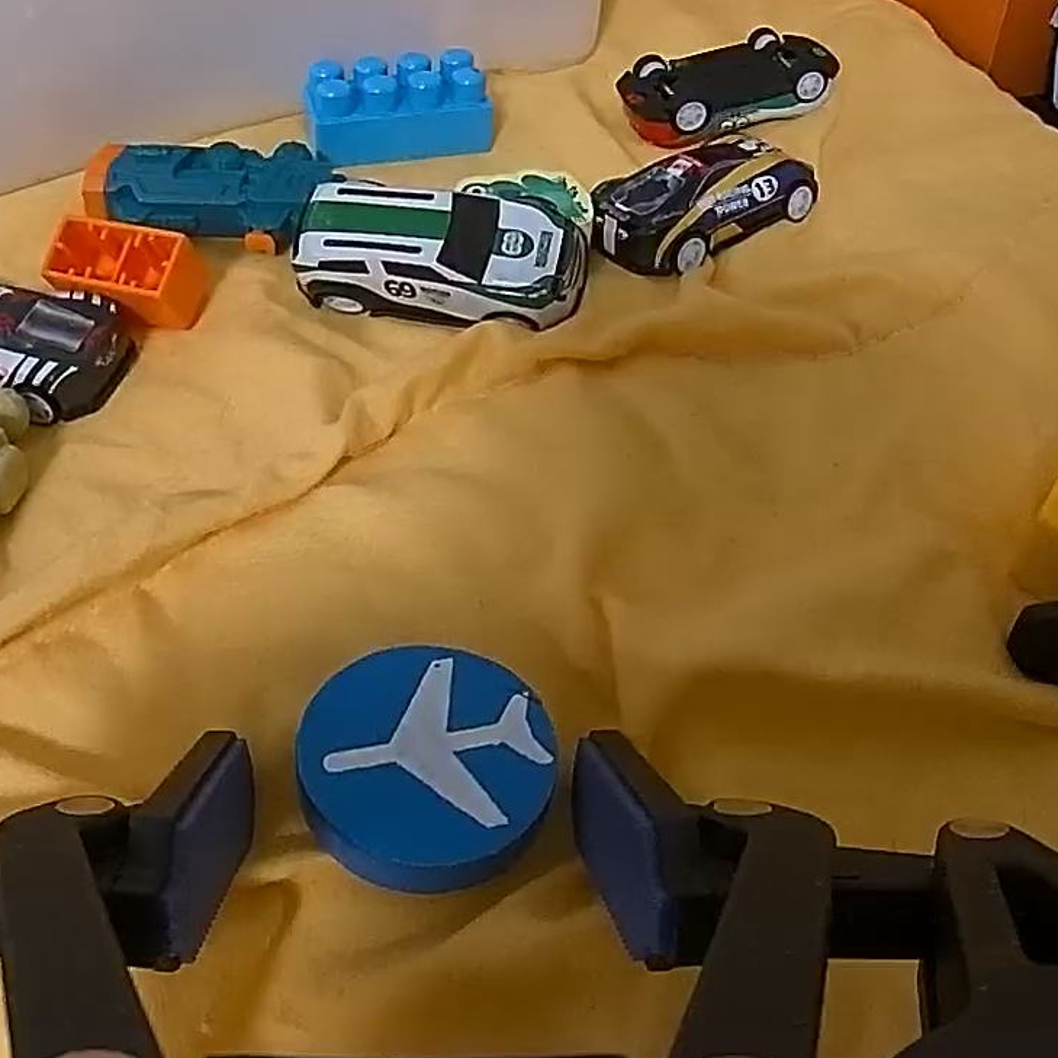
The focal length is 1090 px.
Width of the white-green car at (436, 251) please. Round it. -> 3cm
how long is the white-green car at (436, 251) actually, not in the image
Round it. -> 6cm
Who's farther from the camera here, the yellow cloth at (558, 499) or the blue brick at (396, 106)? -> The blue brick
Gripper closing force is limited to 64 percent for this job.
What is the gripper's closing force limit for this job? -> The closing force limit is 64 percent.
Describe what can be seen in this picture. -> A black gripper is open around a round blue piece with a white airplane on it, with toy cars and building blocks lying behind it on a yellow cloth.
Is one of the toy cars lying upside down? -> Yes, one is.
